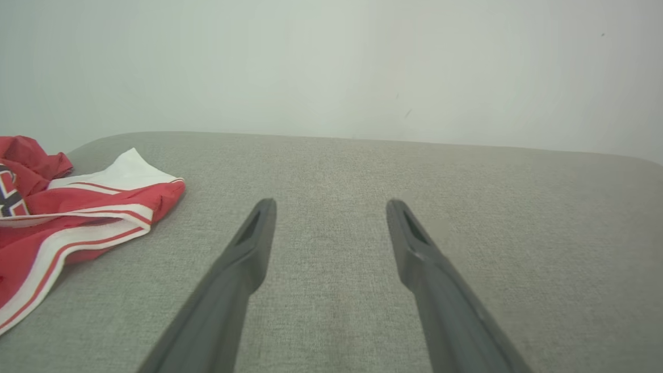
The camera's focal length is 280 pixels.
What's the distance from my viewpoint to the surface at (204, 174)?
0.306 meters
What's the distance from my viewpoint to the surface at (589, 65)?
0.591 meters
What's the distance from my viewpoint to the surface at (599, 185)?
0.366 meters
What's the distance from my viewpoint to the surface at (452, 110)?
0.621 meters
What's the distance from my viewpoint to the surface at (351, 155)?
0.378 meters
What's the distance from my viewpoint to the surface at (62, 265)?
0.174 meters
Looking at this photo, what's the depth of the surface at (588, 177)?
0.384 meters
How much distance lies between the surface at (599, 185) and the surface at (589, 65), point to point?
0.399 meters
